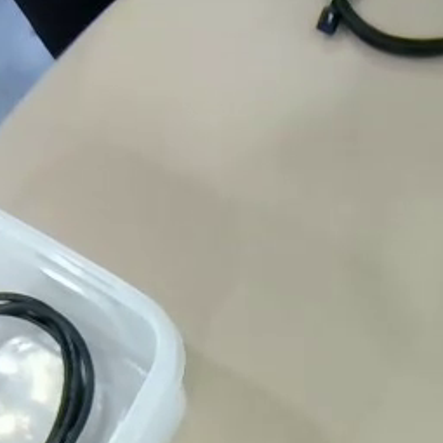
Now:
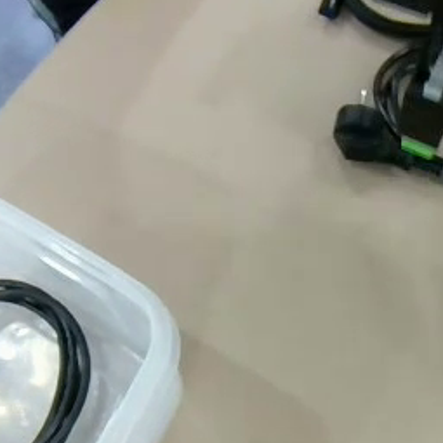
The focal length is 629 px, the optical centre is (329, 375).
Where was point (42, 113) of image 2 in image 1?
[44, 129]
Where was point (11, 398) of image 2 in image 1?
[14, 412]
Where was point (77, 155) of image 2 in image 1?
[79, 170]
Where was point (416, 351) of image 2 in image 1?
[418, 362]
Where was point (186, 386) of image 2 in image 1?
[190, 399]
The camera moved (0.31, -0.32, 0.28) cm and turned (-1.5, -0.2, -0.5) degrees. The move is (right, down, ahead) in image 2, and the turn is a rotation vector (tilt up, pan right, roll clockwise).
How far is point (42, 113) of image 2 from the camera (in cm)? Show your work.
Same point in image 1: (44, 129)
Lens distortion: too large to triangulate
Depth by eye ≈ 49.4 cm
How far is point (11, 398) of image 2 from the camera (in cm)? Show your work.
Same point in image 1: (14, 412)
Lens distortion: too large to triangulate
Depth by eye ≈ 42.0 cm
